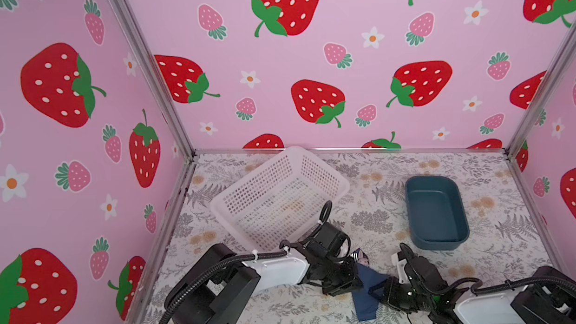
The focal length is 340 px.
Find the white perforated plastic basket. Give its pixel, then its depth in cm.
(275, 205), 107.9 cm
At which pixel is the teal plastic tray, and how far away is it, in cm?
(435, 206), 108.4 cm
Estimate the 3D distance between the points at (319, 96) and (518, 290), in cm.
80.8
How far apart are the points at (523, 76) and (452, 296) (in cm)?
75.6
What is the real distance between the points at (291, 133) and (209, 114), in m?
0.286
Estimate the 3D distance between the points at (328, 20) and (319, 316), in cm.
78.6
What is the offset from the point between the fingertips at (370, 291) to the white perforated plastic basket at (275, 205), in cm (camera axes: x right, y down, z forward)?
-28.5, -21.6, 18.0
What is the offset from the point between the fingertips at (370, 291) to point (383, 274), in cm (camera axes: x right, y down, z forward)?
3.9, -3.6, 2.9
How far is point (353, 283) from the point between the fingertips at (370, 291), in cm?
10.5
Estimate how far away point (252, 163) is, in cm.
121.5
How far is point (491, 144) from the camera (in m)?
1.268
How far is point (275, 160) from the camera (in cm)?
108.5
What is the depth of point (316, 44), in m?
0.969
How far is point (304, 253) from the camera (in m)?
0.691
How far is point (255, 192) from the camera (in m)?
1.072
